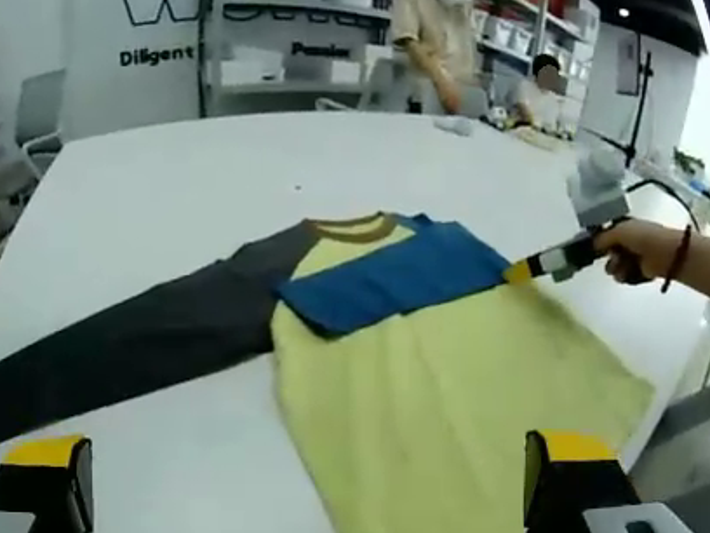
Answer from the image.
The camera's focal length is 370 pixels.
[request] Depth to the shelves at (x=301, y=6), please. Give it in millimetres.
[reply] 1801 mm
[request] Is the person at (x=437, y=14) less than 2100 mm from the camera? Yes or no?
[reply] yes
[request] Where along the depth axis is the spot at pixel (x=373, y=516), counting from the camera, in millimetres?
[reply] 199 mm
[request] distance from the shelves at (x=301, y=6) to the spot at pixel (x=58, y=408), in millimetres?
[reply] 2314 mm
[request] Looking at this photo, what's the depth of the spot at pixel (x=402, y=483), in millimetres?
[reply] 222 mm
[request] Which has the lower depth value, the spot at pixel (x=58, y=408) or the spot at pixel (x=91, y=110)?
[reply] the spot at pixel (x=58, y=408)
